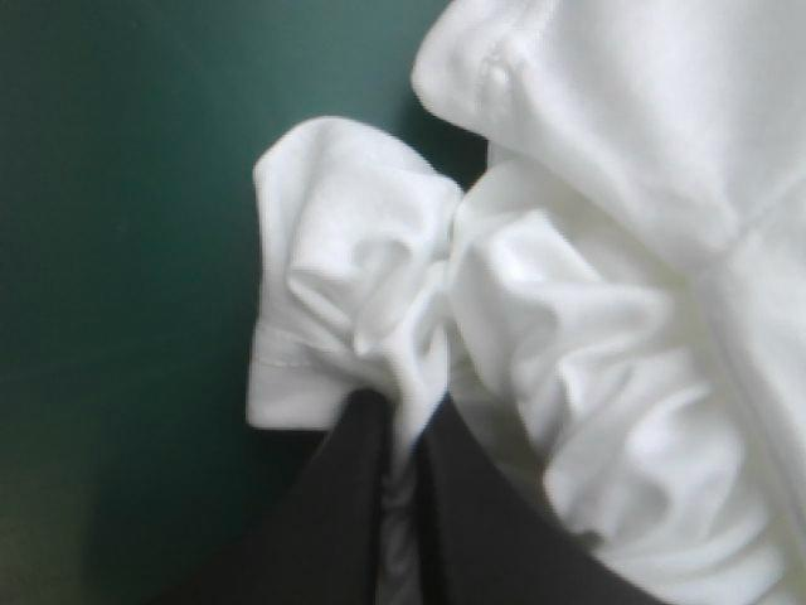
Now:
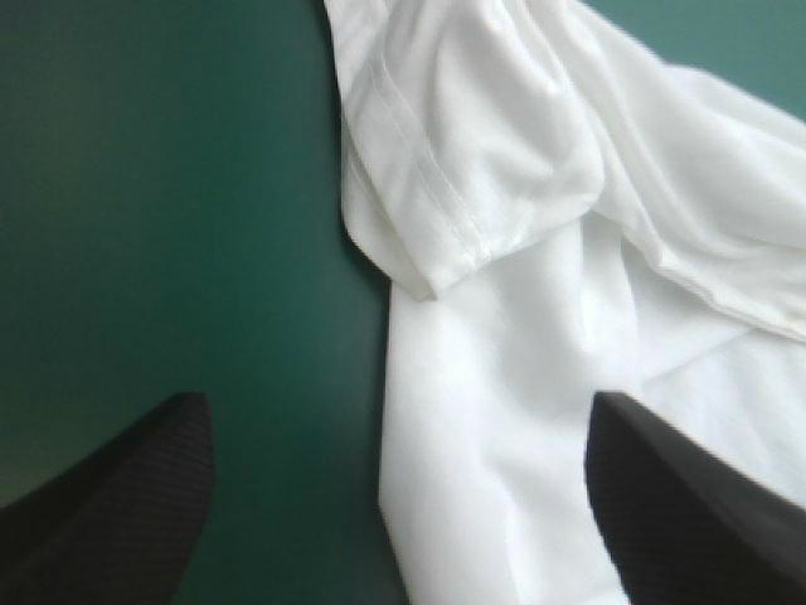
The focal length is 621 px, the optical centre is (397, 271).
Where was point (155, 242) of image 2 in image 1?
out of view
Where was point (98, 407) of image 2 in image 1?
out of view
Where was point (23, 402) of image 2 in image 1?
out of view
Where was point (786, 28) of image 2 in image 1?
out of view
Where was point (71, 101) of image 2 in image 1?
out of view
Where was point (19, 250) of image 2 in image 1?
out of view
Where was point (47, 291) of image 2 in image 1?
out of view
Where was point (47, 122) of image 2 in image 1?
out of view
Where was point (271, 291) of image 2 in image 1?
out of view
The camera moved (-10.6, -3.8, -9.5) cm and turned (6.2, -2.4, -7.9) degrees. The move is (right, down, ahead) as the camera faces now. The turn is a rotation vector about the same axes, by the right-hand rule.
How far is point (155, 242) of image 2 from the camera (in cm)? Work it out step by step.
Same point in image 1: out of view, so can't triangulate
Depth by eye: about 22.3 cm
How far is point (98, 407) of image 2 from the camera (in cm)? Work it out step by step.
Same point in image 1: out of view, so can't triangulate
Depth by eye: about 20.7 cm
